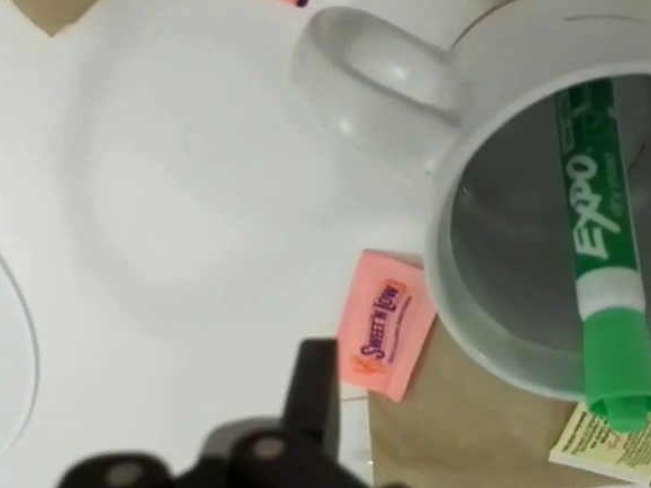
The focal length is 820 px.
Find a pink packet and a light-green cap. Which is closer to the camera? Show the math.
Pink packet: pixel (385, 323), depth ≈ 32.9 cm
Light-green cap: pixel (625, 387), depth ≈ 19.2 cm
Comparison: 19.2 < 32.9
Closer: light-green cap
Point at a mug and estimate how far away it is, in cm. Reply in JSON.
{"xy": [446, 110], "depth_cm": 19.0}
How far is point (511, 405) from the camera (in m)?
0.35
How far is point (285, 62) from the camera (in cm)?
28.1
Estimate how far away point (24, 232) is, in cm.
31.3
